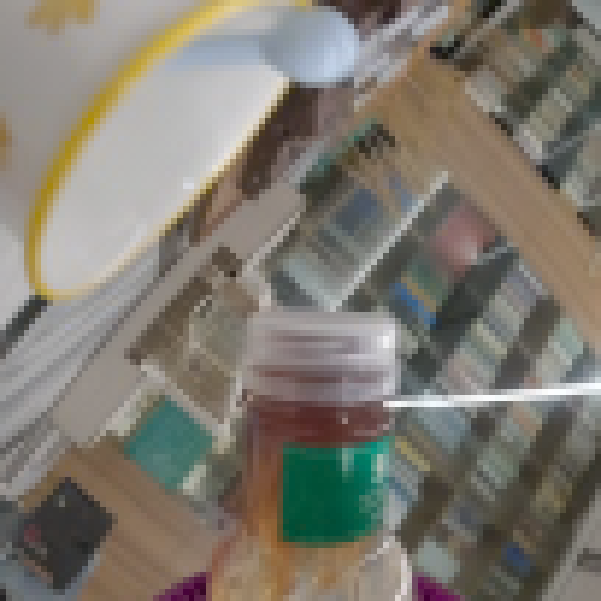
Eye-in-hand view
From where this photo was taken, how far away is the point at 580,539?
8.6ft

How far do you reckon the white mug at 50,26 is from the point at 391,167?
9.5ft

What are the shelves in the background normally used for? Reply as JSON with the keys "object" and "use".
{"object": "shelves", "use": "storing and displaying items"}

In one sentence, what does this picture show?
A tilted, blurry indoor view shows a bottle with a pale cap and a green label, a white yellow-rimmed container at the upper left, and filled shelves in the background.

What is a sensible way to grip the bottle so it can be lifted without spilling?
Around its body, keeping it upright

